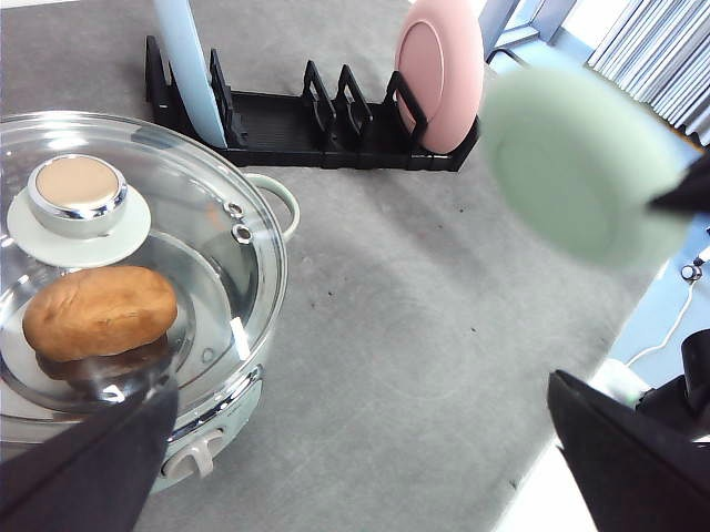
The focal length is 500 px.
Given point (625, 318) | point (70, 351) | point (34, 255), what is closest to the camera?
point (34, 255)

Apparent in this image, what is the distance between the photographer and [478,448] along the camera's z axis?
476 mm

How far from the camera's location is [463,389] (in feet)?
1.678

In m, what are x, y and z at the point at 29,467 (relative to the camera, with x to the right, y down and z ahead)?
(-0.047, 0.028, 0.069)

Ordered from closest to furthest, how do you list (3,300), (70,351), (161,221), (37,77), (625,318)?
1. (70,351)
2. (3,300)
3. (161,221)
4. (37,77)
5. (625,318)

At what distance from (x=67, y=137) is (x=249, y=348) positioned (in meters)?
0.207

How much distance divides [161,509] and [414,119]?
0.522 metres

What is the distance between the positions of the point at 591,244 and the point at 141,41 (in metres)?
0.621

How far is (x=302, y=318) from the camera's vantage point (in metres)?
0.499

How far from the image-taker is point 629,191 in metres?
0.364

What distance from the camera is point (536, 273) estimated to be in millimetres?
660

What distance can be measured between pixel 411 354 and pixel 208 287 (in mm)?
211

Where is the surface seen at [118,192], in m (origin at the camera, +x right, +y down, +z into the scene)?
(-0.137, -0.040, 0.276)

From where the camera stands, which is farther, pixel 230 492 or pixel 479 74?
pixel 479 74

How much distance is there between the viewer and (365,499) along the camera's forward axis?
16.32 inches

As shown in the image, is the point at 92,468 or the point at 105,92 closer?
the point at 92,468

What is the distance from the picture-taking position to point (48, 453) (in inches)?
2.86

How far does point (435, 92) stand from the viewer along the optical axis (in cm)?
62.2

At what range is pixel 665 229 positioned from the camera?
1.192 feet

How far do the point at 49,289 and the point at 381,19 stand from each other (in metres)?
0.822

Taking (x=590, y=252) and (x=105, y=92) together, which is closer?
(x=590, y=252)

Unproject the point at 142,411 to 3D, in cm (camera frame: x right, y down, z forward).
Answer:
(-3.9, 2.5, 8.7)

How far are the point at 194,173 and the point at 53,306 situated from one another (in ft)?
0.446
